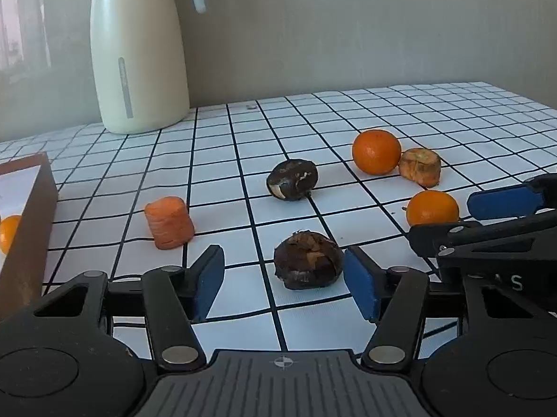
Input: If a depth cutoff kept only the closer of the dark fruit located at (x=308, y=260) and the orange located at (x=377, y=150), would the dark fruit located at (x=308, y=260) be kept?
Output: yes
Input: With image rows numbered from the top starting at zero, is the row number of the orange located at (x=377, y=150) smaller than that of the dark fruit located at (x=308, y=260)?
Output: yes
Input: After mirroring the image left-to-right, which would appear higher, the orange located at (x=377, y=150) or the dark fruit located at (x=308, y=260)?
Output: the orange
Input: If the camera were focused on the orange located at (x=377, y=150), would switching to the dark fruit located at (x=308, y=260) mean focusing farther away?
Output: no
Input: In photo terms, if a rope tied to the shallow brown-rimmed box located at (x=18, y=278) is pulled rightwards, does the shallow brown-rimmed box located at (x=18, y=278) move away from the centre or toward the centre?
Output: toward the centre
